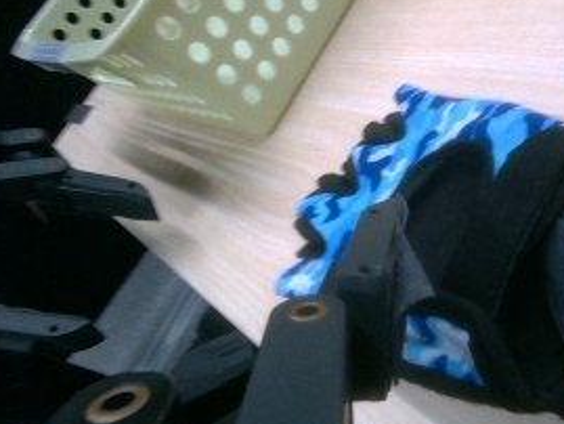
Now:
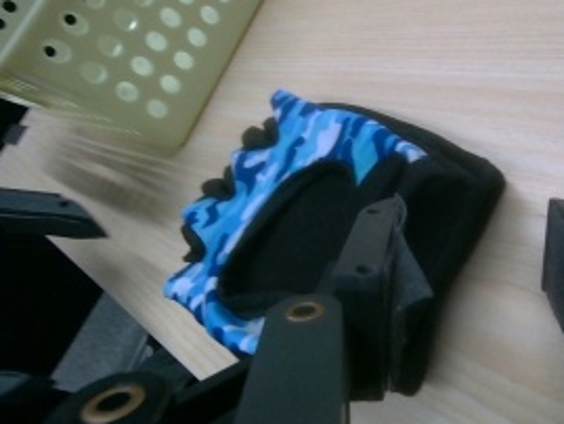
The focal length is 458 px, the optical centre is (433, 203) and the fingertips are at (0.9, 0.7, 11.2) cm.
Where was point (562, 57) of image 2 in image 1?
out of view
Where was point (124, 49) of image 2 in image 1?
[229, 30]
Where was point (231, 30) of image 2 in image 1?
[328, 19]
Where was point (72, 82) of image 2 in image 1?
[178, 61]
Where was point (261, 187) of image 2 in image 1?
[388, 183]
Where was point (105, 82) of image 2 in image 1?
[208, 63]
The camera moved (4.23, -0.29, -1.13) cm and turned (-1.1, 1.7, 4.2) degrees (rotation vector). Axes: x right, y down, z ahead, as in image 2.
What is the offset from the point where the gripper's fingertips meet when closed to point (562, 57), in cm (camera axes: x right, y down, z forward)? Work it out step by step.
Same point in image 1: out of view, so can't triangulate
Depth ≈ 14.7 cm
Right of the camera = (x − centre x) × depth / focal length = (562 − 433) × 14.7 / 458 = 4.1 cm
Down from the camera = (y − centre y) × depth / focal length = (57 − 203) × 14.7 / 458 = -4.7 cm
Offset = (right, down, depth) − fingertips = (4.1, -4.7, 14.7) − (0.9, 0.7, 11.2) = (3.2, -5.4, 3.5) cm
Between the fingers? no
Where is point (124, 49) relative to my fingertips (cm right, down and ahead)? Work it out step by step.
Same point in image 1: (229, 30)
Lens distortion: small
Without the rotation = (229, 30) rotated by (1.1, -1.7, -4.2) degrees = (198, 34)
Parallax in x = 198 − 124 = 74 px
Pixels from centre = 198 − 433 = -235 px
Depth = (focal length × move right − pixels from centre × move ahead) / parallax = (458 × 4.23 − (-235) × (-1.13)) / 74 = (1937.34 − 265.55) / 74 = 1671.79 / 74 = 22.6 cm
Right of the camera ≈ -15.4 cm
Down from the camera ≈ -7.7 cm
Offset = (right, down, depth) − fingertips = (-15.4, -7.7, 22.6) − (0.9, 0.7, 11.2) = (-16.3, -8.4, 11.4) cm
Between the fingers? no
